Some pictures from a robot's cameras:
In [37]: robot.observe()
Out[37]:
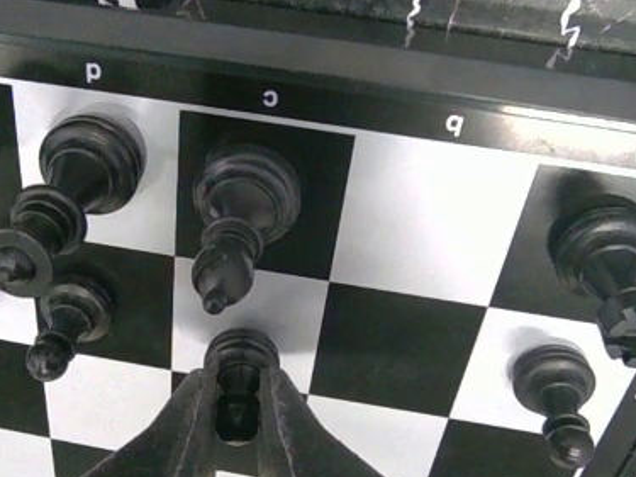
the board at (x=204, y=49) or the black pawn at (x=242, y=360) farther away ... the black pawn
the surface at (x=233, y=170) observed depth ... 13 centimeters
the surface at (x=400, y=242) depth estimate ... 14 centimeters
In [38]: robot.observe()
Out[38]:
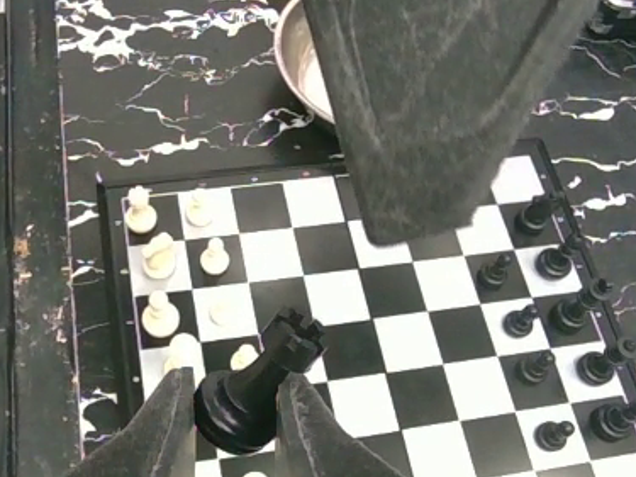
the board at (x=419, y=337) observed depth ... 41 centimeters
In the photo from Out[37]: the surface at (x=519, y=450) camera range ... 17 centimeters
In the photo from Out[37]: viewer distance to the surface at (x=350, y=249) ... 14 centimeters
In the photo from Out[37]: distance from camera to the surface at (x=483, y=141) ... 13 centimeters
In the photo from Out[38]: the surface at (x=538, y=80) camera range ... 9 centimeters
